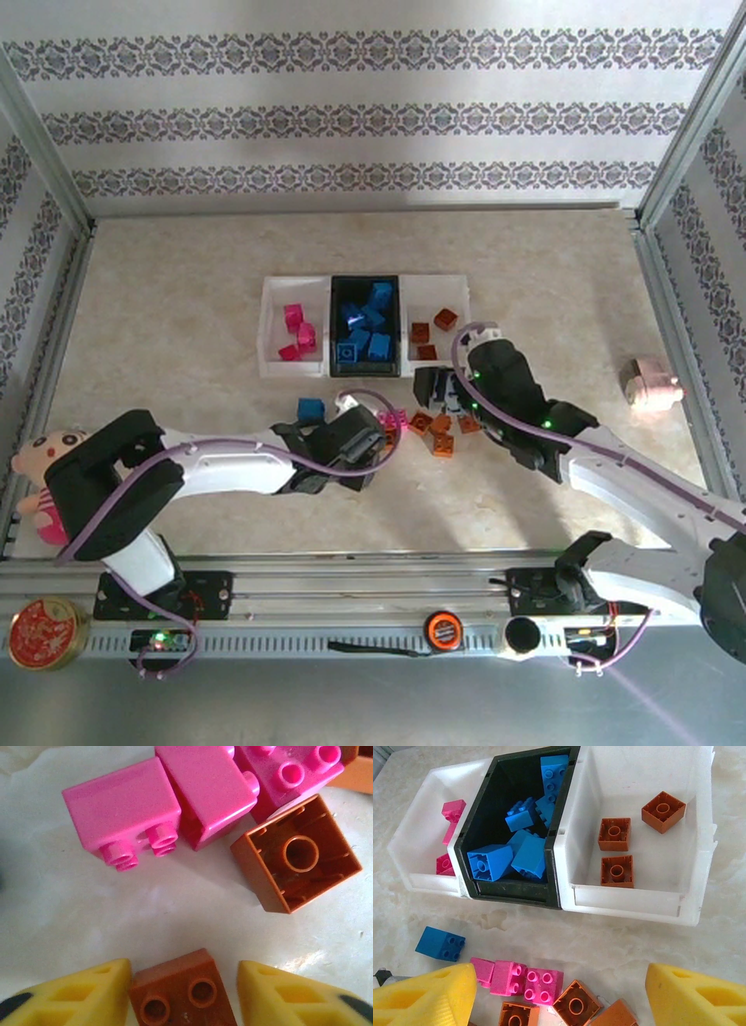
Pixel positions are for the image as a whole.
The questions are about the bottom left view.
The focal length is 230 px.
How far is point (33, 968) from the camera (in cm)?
9.3
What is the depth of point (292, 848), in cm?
8.6
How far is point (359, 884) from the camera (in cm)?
10.4
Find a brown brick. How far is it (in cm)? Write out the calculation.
Position in the image: (181, 991)
Edges: (136, 1015), (223, 985)
Size in pixels = sqrt((223 - 136)^2 + (1015 - 985)^2) = 92 px
True size: about 3.1 cm
Distance = focal length * true size / size in pixels = 230 * 3.1 / 92 = 7.8 cm
